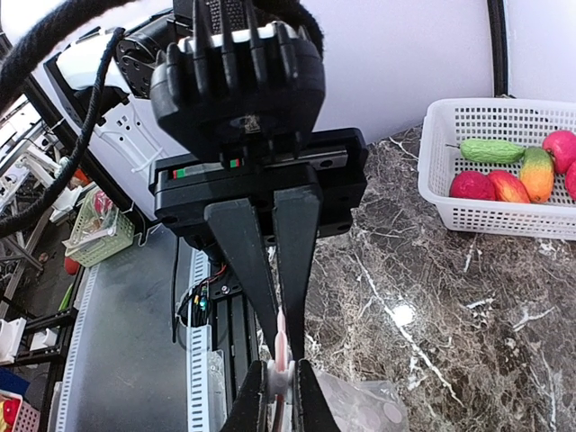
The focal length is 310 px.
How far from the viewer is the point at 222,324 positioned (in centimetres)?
47.7

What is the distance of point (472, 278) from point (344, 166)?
0.342 m

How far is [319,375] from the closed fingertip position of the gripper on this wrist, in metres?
0.317

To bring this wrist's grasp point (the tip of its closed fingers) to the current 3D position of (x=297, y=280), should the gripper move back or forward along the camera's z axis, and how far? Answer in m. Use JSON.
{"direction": "forward", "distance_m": 0.025}

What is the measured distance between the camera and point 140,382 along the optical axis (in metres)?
0.450

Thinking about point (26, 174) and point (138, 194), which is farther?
point (26, 174)

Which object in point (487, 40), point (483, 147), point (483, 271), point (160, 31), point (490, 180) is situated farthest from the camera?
point (487, 40)

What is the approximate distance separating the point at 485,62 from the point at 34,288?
3.741 metres

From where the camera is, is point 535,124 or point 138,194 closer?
point 535,124

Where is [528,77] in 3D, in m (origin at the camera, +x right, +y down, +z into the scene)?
(0.581, -0.323, 0.504)

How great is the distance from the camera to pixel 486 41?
54.8cm

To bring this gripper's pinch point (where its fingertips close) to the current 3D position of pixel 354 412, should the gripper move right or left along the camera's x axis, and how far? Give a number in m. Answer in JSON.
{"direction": "right", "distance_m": 0.087}

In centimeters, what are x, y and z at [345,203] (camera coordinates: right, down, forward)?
(3.4, -0.7, 16.0)

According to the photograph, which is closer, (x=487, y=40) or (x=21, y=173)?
(x=487, y=40)

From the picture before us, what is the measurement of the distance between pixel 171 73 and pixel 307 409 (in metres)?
0.080

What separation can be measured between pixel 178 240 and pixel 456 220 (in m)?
0.561

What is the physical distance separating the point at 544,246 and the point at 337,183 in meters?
0.414

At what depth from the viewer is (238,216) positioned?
0.390 ft

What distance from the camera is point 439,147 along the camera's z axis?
46.9 centimetres

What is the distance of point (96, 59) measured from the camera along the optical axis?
242 mm

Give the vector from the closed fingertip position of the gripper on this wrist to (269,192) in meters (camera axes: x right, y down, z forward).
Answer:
(-0.004, -0.062, 0.030)

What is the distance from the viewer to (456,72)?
60.1 centimetres

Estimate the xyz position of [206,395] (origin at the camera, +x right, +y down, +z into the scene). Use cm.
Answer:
(-10.8, 26.5, 39.6)

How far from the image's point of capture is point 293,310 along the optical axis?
11.7cm

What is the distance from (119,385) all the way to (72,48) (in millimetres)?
548

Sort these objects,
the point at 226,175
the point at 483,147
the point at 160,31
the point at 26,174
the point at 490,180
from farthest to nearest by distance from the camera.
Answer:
1. the point at 26,174
2. the point at 483,147
3. the point at 490,180
4. the point at 160,31
5. the point at 226,175

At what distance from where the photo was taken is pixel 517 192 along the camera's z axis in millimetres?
359
